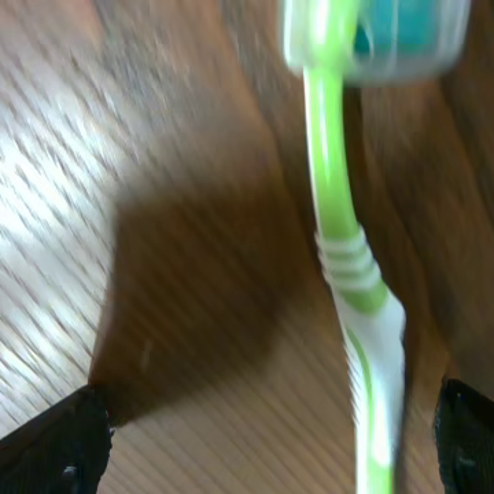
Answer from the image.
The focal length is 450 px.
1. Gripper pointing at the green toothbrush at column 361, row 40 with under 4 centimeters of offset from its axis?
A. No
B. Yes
A
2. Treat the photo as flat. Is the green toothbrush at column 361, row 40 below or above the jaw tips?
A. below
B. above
B
